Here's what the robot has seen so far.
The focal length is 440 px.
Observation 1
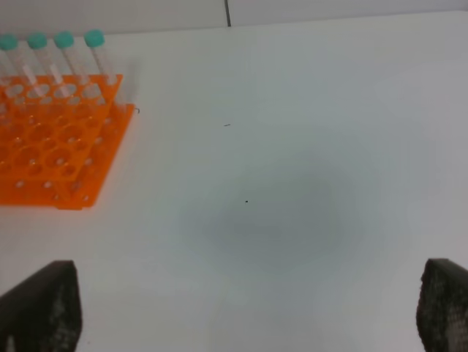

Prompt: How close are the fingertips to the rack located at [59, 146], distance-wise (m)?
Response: 0.408 m

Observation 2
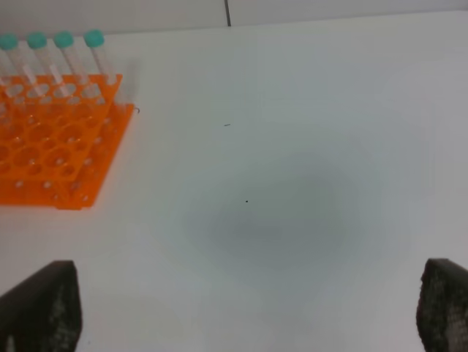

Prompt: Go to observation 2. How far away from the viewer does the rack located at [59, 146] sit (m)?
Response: 0.475 m

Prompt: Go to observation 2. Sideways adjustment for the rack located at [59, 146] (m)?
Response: left: 0.188 m

